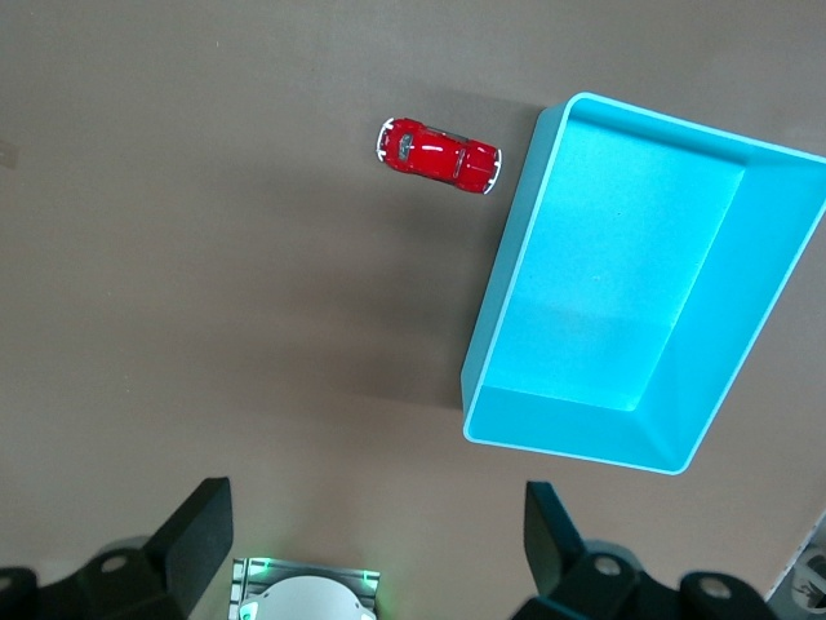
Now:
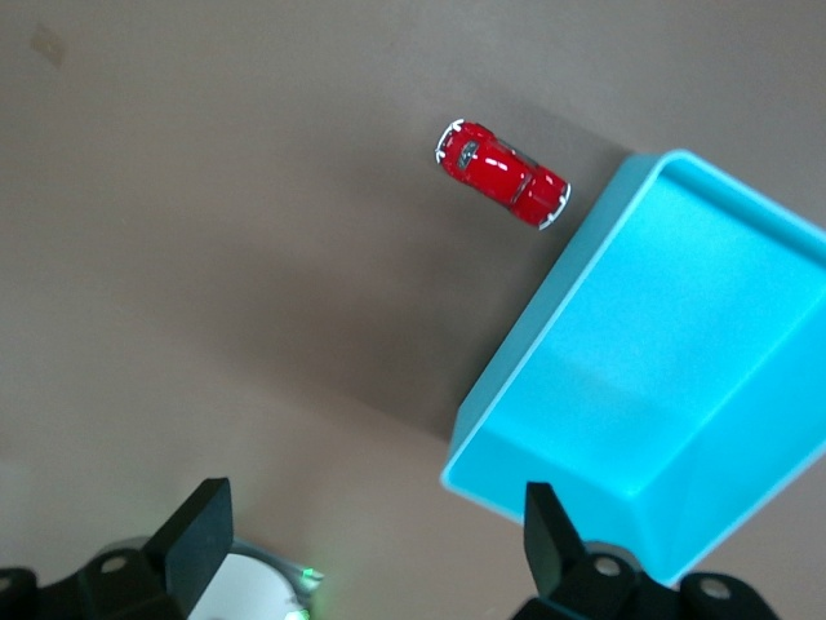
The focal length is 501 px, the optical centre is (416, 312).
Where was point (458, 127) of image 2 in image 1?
[390, 125]
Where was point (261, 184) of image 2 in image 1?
[229, 223]
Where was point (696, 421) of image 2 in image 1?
[666, 324]
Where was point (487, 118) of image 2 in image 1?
[412, 111]
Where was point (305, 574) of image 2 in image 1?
[365, 575]
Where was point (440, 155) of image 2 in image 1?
[382, 154]
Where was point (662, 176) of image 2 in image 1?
[572, 119]
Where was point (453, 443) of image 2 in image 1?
[465, 406]
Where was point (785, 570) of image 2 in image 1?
[779, 433]
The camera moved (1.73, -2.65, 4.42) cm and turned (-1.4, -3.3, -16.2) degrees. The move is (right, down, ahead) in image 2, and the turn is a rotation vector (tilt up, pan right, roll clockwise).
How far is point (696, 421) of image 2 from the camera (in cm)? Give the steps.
Match in image 1: (666, 324)
Lens distortion: small
Without the rotation = (666, 324) rotated by (1.4, 3.3, 16.2) degrees = (690, 387)
Parallax in y = 387 − 421 = -34 px
Pixels from centre = 387 − 312 = 75 px
Depth = (focal length × move down − pixels from centre × move ahead) ÷ parallax = (501 × (-2.65) − 75 × 4.42) ÷ (-34) = (-1327.65 − 331.5) ÷ (-34) = -1659.15 ÷ (-34) = 48.8 cm
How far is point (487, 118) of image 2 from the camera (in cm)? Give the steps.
Match in image 1: (412, 111)
Lens distortion: small
Without the rotation = (412, 111) rotated by (1.4, 3.3, 16.2) degrees = (499, 107)
Parallax in x = 499 − 487 = 12 px
Pixels from centre = 499 − 416 = 83 px
Depth = (focal length × move right − pixels from centre × move ahead) ÷ parallax = (501 × 1.73 − 83 × 4.42) ÷ 12 = (866.73 − 366.86) ÷ 12 = 499.87 ÷ 12 = 41.7 cm
